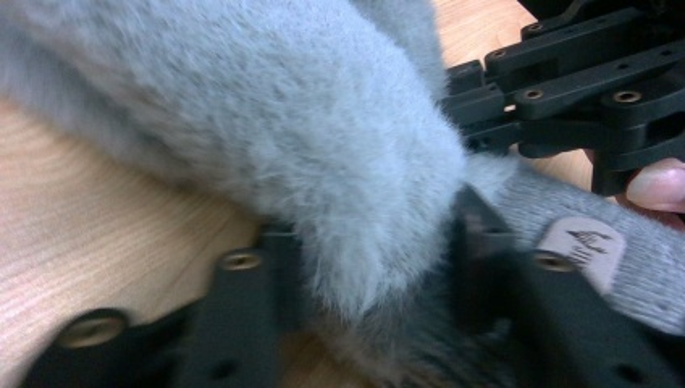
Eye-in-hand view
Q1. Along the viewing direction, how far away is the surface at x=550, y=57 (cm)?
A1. 11.0 centimetres

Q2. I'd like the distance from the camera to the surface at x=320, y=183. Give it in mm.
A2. 83 millimetres

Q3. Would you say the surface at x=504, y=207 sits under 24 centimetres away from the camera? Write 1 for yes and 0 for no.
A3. 1

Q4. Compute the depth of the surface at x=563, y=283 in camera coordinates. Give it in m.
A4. 0.063 metres

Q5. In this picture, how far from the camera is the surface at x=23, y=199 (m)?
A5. 0.092 metres

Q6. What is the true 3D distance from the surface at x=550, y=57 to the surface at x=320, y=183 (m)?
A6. 0.086 metres

